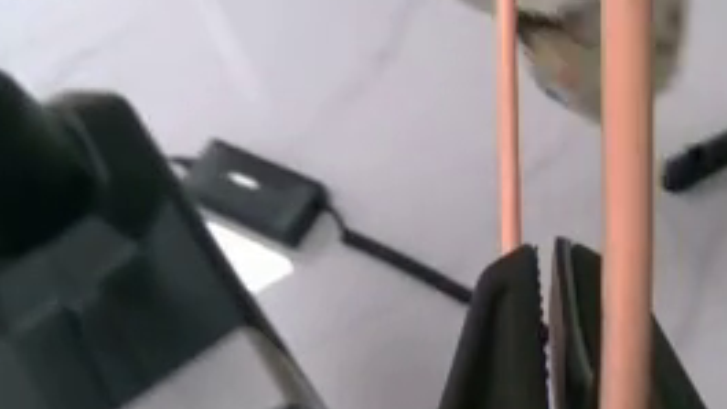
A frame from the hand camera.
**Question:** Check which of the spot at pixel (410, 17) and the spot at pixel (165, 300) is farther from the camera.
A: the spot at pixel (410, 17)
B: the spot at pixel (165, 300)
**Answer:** A

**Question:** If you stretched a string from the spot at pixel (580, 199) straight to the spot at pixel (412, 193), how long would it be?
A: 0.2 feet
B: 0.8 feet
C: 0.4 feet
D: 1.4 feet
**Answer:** B

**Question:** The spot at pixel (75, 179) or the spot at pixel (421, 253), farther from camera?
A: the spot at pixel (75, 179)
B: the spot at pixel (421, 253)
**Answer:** B

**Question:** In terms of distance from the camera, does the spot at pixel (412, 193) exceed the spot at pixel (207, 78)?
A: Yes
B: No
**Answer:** B

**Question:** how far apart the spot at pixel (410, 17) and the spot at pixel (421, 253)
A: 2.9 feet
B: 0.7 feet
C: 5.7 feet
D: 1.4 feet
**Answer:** D

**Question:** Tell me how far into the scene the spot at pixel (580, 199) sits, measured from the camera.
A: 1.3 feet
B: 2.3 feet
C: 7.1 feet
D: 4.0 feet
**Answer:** D

